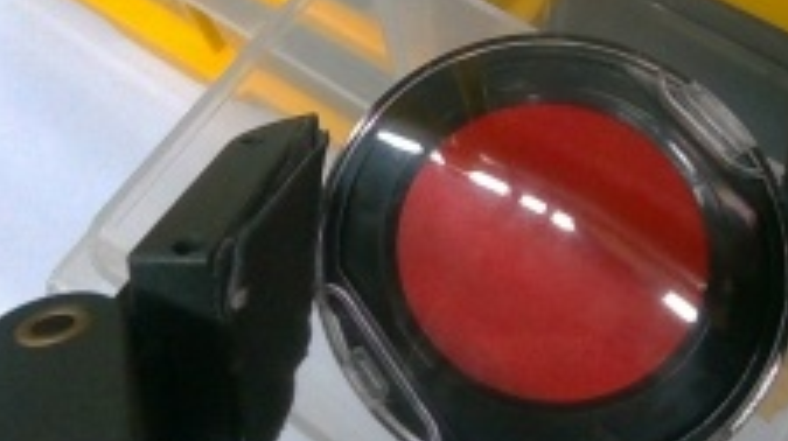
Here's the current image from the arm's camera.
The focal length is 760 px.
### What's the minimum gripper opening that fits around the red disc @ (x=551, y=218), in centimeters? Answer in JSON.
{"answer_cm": 3.3}

